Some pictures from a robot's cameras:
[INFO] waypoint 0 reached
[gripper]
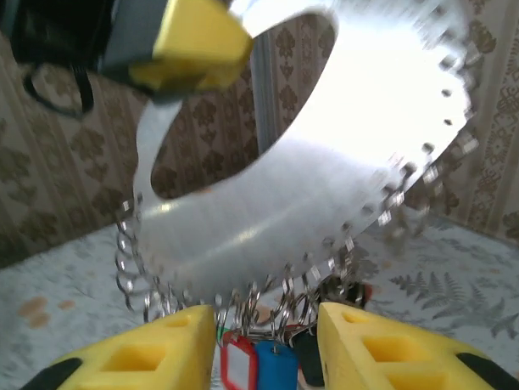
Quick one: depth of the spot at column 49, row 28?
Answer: 0.154 m
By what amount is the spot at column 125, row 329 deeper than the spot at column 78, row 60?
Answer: 0.306 m
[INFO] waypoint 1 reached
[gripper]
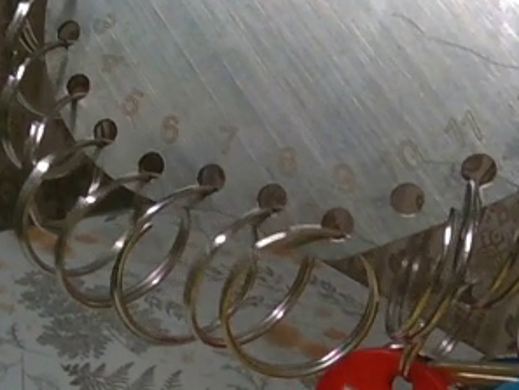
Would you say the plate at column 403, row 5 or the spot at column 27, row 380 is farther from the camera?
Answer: The spot at column 27, row 380
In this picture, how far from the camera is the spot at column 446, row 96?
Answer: 0.089 m
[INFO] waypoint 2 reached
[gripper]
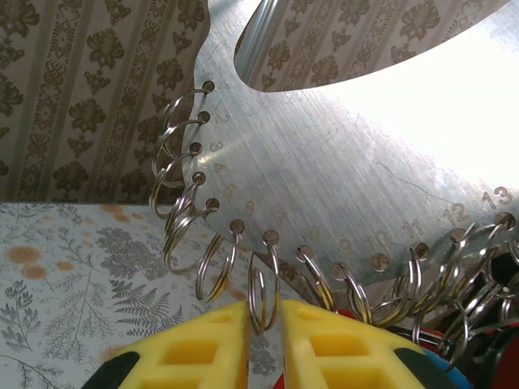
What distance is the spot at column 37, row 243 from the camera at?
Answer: 0.472 m
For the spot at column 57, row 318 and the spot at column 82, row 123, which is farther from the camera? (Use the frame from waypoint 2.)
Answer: The spot at column 82, row 123
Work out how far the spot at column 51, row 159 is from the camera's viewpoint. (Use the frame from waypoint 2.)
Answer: 0.622 m
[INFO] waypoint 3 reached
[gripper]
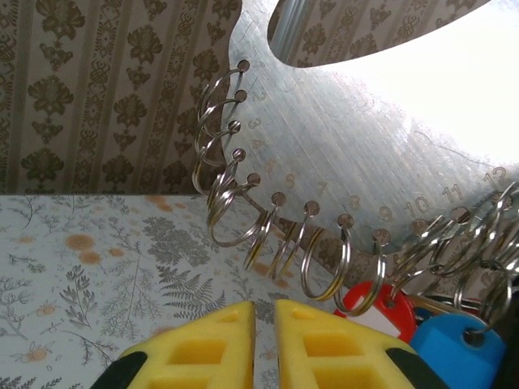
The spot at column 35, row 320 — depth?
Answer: 0.342 m
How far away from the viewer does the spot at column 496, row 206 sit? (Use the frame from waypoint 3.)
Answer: 0.075 m
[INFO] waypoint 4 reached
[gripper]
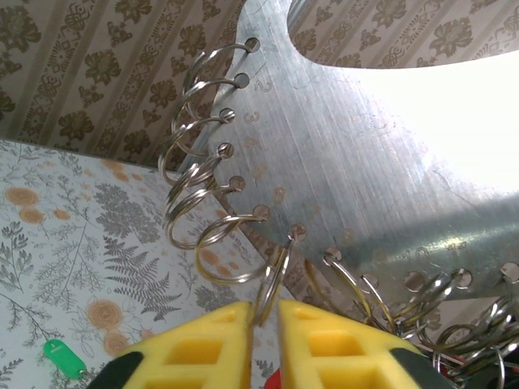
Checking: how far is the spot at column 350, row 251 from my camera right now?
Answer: 0.075 m
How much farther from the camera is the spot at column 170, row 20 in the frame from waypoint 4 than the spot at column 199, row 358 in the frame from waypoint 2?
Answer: 0.557 m
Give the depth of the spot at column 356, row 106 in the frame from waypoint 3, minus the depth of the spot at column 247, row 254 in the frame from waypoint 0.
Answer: -0.058 m
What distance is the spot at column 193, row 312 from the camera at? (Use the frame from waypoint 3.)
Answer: 0.435 m
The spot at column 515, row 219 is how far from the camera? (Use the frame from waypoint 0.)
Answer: 0.542 m
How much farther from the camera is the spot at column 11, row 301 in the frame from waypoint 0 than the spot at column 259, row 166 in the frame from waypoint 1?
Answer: 0.458 m
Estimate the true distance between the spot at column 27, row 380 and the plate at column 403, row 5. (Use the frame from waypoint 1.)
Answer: 0.467 m
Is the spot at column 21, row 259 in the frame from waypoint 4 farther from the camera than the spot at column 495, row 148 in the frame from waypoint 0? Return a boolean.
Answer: False
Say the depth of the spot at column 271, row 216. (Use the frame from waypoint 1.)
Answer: 0.097 m
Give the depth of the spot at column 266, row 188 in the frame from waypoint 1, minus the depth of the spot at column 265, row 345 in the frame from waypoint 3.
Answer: -0.331 m
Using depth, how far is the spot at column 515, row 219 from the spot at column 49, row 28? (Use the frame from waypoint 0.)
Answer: 0.665 m
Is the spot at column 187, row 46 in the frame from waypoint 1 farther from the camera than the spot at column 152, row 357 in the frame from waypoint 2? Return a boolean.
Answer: True
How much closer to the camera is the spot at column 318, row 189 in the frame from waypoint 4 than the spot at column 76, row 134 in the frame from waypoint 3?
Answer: 0.538 m
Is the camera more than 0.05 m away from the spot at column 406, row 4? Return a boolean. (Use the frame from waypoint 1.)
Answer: True
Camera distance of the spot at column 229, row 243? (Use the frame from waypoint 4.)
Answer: 0.677 m
